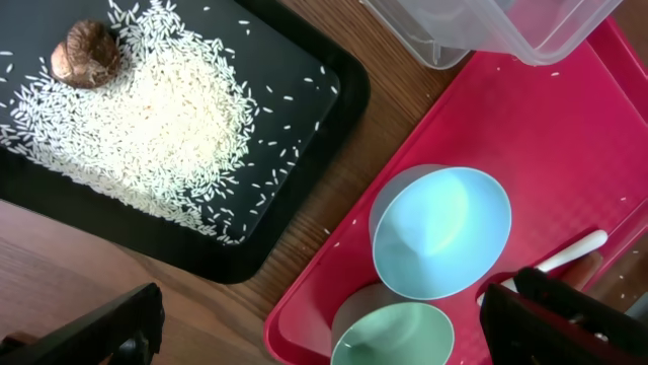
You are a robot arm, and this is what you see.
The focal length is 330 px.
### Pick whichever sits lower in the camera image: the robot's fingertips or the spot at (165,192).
the robot's fingertips

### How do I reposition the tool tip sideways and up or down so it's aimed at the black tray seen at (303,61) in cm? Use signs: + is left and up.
[+1.5, +4.7]

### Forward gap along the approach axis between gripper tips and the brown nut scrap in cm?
12.6

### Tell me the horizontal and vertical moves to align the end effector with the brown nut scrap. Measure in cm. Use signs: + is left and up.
[+13.4, +5.6]

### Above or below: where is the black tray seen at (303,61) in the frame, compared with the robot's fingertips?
above

